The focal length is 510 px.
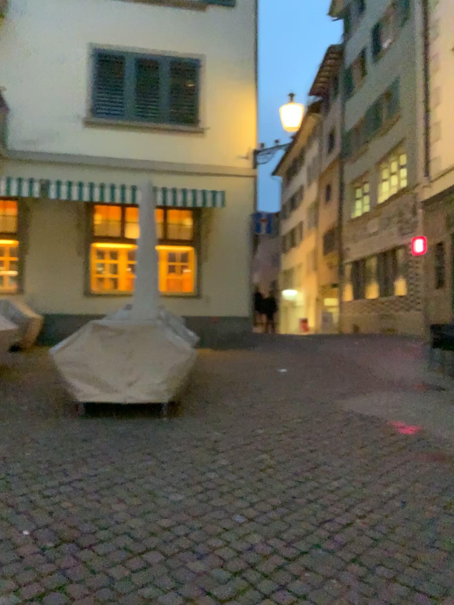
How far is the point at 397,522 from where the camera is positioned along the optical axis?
9.86 feet

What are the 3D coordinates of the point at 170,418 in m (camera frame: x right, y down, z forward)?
(-0.54, 1.17, 4.87)

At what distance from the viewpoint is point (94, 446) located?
13.0 ft

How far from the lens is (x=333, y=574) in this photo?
2434 mm

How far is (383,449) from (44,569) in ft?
9.82

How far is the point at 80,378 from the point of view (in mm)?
4770

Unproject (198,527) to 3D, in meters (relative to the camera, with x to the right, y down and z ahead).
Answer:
(-0.15, 1.29, 2.83)

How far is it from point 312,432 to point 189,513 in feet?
6.49

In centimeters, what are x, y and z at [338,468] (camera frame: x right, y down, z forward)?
(85, 130, 384)

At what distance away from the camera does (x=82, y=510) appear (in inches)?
115

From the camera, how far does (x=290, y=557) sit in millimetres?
2555

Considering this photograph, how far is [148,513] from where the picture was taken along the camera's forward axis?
295 cm

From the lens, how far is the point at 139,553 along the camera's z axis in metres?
2.53

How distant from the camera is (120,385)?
4832mm

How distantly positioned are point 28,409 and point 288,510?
9.16ft
